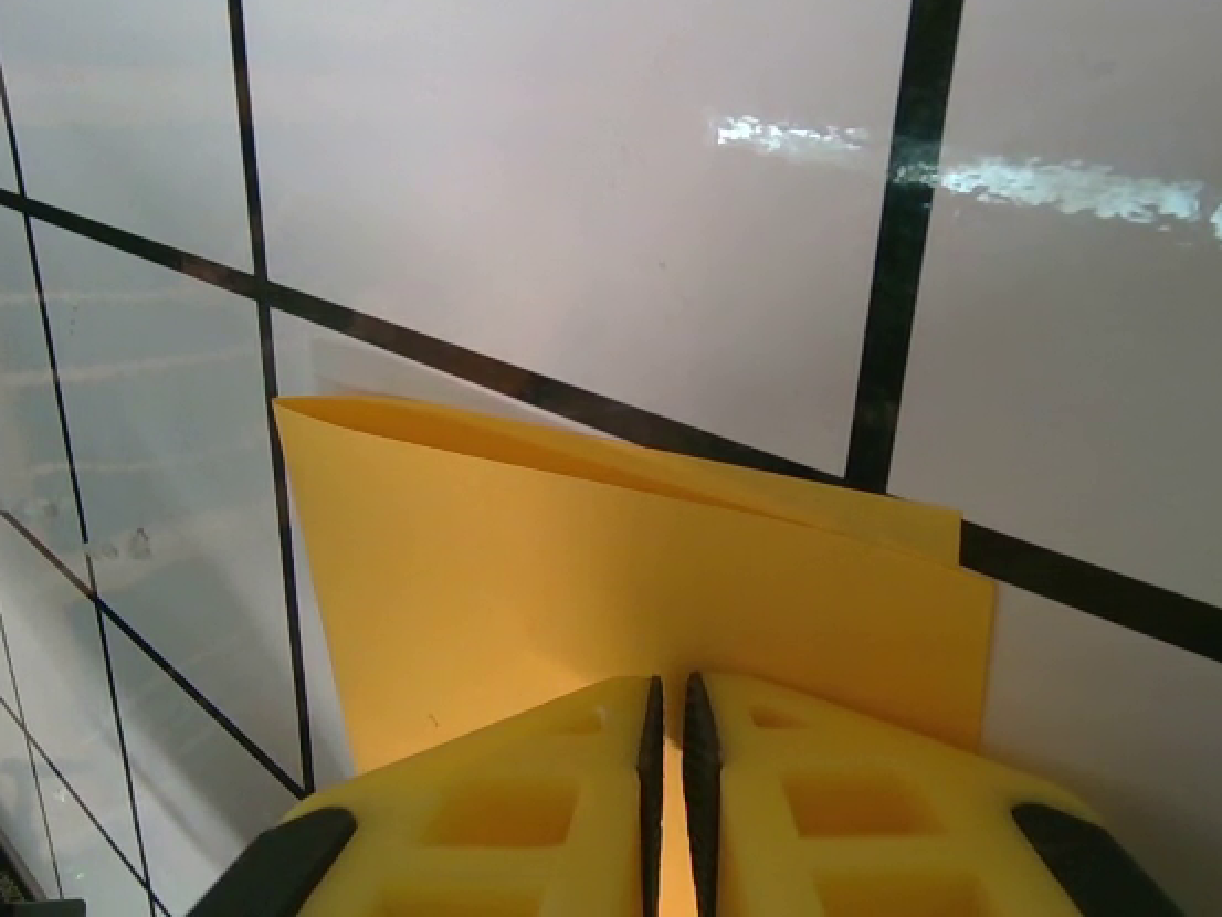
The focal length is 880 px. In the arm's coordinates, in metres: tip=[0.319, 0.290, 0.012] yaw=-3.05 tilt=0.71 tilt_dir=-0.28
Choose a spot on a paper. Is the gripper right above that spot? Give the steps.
Paper: pixel (619, 575)
Where the gripper would land: (686, 714)
Offset right in the picture ≈ -0.008 m
Offset up in the picture ≈ 0.014 m
Picture right, in the arm's axes = (cos(yaw), sin(yaw)) = (cos(-3.05), sin(-3.05)) = (-0.996, -0.091)
Picture up, in the arm's axes = (-sin(yaw), cos(yaw)) = (0.091, -0.996)
Move = offset right * picture right + offset up * picture up = -0.008 * (-0.996, -0.091) + 0.014 * (0.091, -0.996) = (0.009, -0.013) m
Goal = tip + move = (0.319, 0.290) + (0.009, -0.013) = (0.328, 0.277) m
Distance to move = sqrt(0.009^2 + (-0.013)^2) = 0.016 m
Lined up (within 0.02 m)? 0.016 < 0.02, so yes
